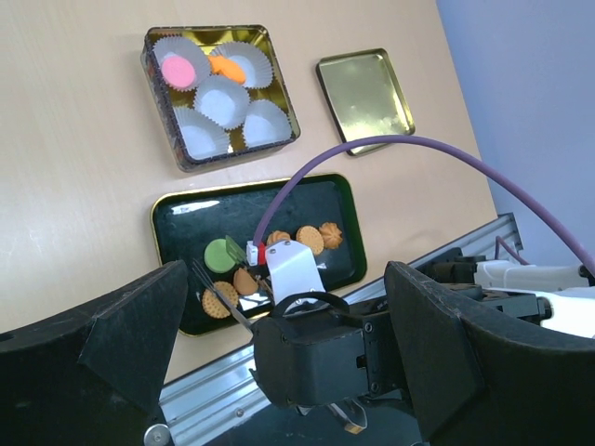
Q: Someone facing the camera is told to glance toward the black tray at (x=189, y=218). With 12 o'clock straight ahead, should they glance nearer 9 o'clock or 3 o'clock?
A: 3 o'clock
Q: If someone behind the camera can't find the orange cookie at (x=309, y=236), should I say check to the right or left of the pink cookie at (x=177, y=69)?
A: right
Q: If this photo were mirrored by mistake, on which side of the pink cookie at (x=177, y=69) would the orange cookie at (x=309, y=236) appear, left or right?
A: left
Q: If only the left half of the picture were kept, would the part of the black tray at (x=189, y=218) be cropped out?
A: no
